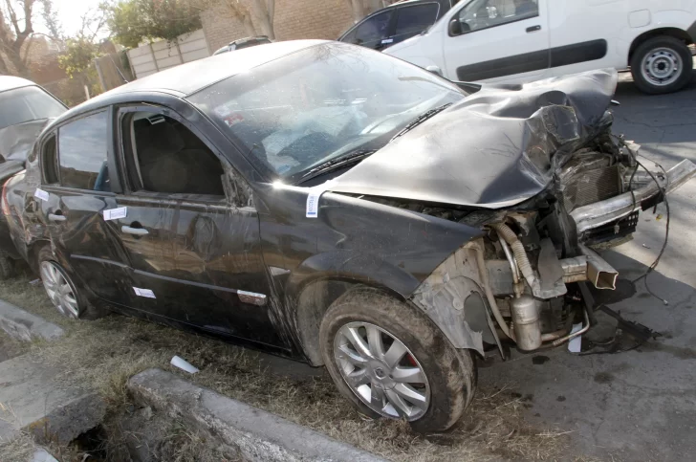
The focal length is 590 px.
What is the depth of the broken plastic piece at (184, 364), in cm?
377.0
